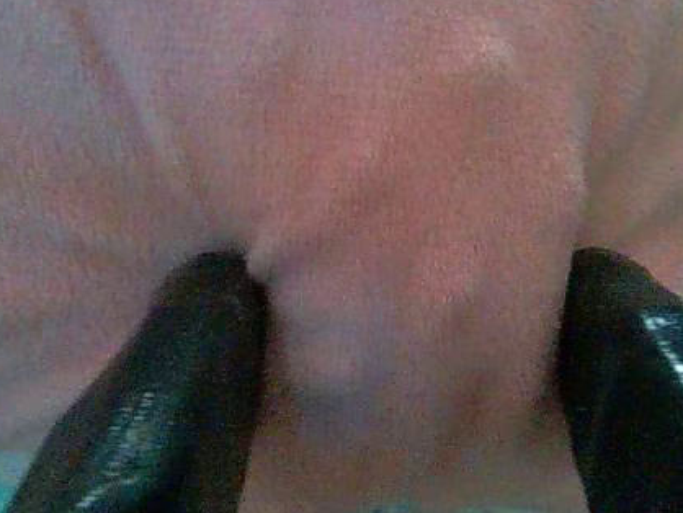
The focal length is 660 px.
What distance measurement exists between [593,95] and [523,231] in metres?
0.022

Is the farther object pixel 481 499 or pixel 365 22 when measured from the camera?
pixel 481 499

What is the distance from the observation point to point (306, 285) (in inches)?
3.30

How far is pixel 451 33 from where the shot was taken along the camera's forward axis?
0.251 feet

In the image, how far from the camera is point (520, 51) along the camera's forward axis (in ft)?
0.257

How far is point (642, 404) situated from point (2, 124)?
0.271 ft

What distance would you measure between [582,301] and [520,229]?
0.013m

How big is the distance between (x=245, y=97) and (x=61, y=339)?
0.046m

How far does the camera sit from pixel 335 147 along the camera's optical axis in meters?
0.078

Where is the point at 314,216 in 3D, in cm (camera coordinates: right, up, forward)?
(-0.3, 0.5, 8.0)

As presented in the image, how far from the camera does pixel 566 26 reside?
0.265 ft

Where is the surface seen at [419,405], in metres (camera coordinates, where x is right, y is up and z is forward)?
(0.010, -0.019, 0.087)

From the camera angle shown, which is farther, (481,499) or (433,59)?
(481,499)

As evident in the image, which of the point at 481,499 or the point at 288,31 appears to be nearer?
the point at 288,31

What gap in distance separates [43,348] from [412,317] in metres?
0.055

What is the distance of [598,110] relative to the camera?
0.287ft

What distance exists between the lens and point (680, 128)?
10.6 cm

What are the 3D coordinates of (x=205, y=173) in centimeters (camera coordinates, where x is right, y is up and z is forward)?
(-1.7, 1.1, 8.5)

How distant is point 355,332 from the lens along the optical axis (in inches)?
3.27

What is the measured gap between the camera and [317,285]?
83 mm

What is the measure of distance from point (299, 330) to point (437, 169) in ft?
0.089
